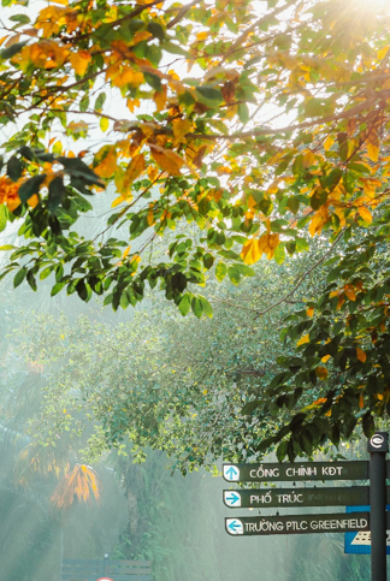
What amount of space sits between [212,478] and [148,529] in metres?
3.84

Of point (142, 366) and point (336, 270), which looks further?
point (142, 366)

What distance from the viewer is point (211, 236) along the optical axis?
741 centimetres

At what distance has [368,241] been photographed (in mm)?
7200

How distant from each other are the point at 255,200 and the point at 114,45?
2.00 metres

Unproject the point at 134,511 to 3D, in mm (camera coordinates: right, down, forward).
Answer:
(-1931, 7014, 39569)

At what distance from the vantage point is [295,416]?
6.98 meters

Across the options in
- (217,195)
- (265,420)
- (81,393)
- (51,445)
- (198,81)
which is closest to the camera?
(198,81)

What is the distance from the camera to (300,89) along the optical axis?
6.98 metres

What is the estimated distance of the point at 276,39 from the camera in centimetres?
673

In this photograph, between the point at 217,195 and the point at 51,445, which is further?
the point at 51,445

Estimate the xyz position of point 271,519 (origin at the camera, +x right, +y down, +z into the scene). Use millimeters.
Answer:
(600, 1792, 9775)

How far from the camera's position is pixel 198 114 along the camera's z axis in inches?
256

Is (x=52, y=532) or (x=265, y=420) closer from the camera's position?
(x=265, y=420)

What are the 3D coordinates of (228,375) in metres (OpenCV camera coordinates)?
(0.52, 1.33, 19.64)

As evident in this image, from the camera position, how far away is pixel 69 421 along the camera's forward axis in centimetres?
3140

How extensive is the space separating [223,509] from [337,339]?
37018 mm

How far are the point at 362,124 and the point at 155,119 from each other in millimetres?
1642

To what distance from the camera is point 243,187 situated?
7609 mm

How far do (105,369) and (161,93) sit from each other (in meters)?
19.9

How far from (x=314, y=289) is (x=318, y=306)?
27.2 feet

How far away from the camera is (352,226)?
26.1ft

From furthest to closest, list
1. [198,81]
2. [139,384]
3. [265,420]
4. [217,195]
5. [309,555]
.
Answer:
[309,555] > [139,384] > [265,420] > [217,195] > [198,81]
